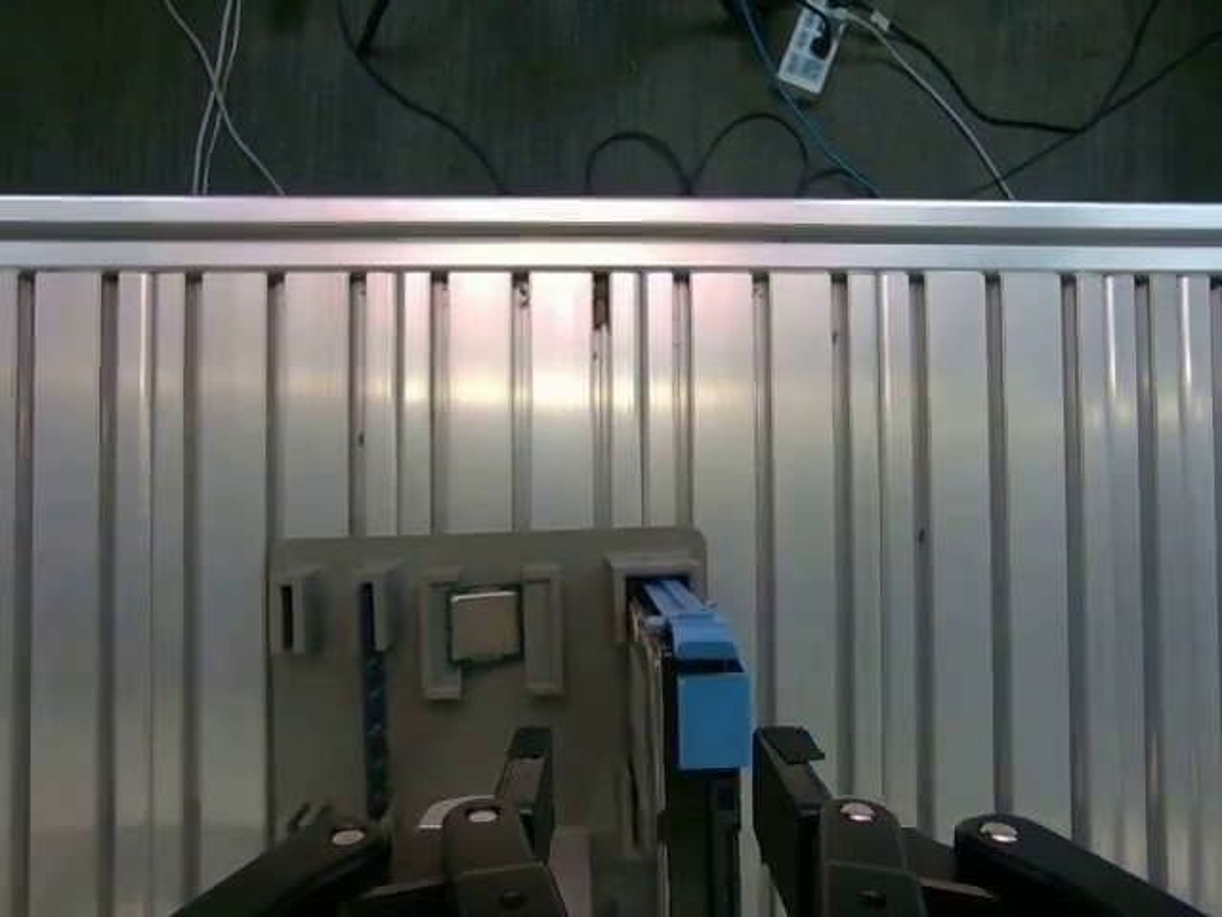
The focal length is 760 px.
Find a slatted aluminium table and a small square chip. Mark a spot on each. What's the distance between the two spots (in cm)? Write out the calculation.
Slatted aluminium table: at (955, 480), depth: about 37.9 cm
Small square chip: at (482, 627), depth: about 35.0 cm
Offset in the image plane: about 24.2 cm
Depth offset = 37.9 - 35.0 = 2.9 cm
Total distance = sqrt(offset in the image plane^2 + depth offset^2) = sqrt(24.2^2 + 2.9^2) = 24.4 cm
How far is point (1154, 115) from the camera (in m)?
1.27
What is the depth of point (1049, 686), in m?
0.38
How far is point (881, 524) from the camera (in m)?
0.38
